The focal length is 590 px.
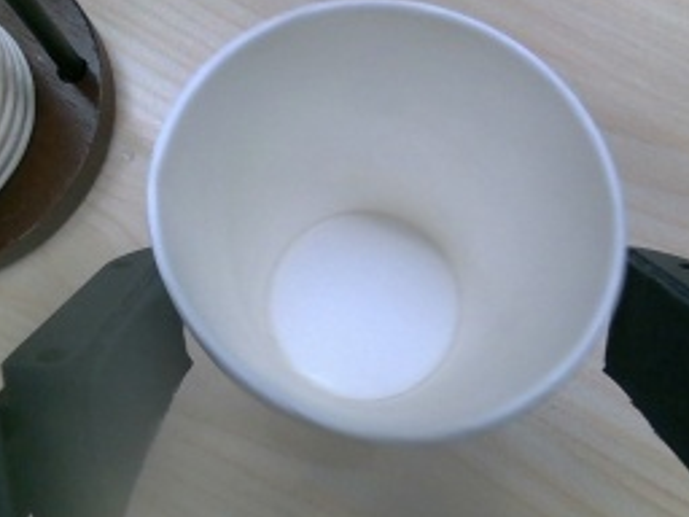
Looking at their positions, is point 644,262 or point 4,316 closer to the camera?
point 644,262

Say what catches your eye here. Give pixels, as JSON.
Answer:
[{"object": "single white paper cup", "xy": [380, 189]}]

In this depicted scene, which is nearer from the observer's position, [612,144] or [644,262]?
[644,262]

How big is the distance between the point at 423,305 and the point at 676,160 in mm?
96

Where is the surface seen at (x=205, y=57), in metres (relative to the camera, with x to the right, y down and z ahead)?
(-0.043, -0.063, 0.180)

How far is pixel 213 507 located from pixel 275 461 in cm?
2.0

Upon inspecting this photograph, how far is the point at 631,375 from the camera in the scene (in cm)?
9.2

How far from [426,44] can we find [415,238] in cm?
5.6

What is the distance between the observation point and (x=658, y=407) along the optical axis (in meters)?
0.086

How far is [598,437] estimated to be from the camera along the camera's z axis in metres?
0.164

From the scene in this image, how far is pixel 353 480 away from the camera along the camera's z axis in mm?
160

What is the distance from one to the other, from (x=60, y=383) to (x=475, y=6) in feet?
0.561

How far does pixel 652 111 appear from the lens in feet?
0.596

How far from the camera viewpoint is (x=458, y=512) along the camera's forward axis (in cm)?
16.0

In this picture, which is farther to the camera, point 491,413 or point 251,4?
point 251,4

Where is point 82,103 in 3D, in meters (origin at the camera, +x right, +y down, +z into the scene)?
(-0.075, -0.044, 0.165)

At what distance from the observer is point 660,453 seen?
6.44 inches

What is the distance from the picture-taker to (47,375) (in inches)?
2.53
